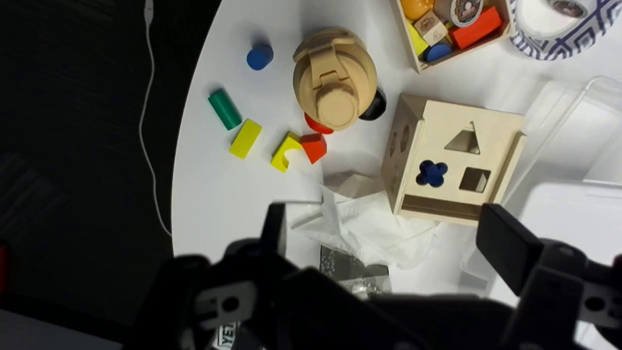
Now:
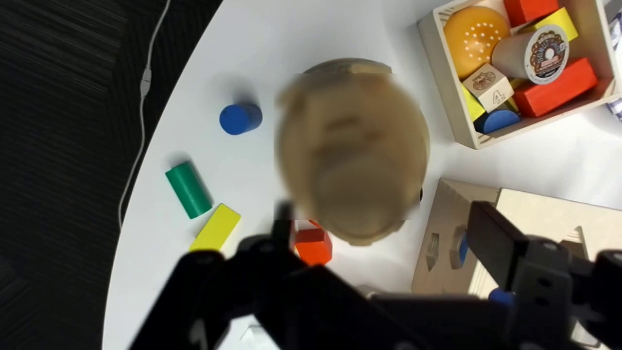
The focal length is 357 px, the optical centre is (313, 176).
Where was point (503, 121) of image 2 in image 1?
[441, 52]
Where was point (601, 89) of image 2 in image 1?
[502, 29]
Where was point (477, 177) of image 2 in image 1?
[426, 92]
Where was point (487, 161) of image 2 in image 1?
[432, 80]
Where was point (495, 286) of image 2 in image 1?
[423, 158]
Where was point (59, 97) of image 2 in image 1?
[68, 28]
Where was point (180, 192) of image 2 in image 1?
[220, 111]
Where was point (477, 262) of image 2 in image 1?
[411, 145]
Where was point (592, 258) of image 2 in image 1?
[479, 140]
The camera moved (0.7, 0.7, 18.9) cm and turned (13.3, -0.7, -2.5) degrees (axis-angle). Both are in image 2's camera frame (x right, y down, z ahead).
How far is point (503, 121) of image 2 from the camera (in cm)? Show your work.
Same point in image 1: (441, 52)
Lens distortion: small
Corrected for the turn = (441, 52) rotated by (-13.3, 0.7, 2.5) degrees = (443, 144)
Parallax in x = 443 − 503 = -60 px
Pixels from centre = 443 − 313 = 130 px
Depth = (focal length × move right − pixels from centre × move ahead) ÷ parallax = (357 × 0.7 − 130 × 18.9) ÷ (-60) = (249.9 − 2457) ÷ (-60) = -2207.1 ÷ (-60) = 36.8 cm
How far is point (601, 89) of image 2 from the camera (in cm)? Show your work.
Same point in image 1: (502, 29)
Lens distortion: small
Corrected for the turn = (502, 29) rotated by (-13.3, 0.7, 2.5) degrees = (500, 126)
Parallax in x = 500 − 601 = -101 px
Pixels from centre = 500 − 313 = 187 px
Depth = (focal length × move right − pixels from centre × move ahead) ÷ parallax = (357 × 0.7 − 187 × 18.9) ÷ (-101) = (249.9 − 3534.3) ÷ (-101) = -3284.4 ÷ (-101) = 32.5 cm
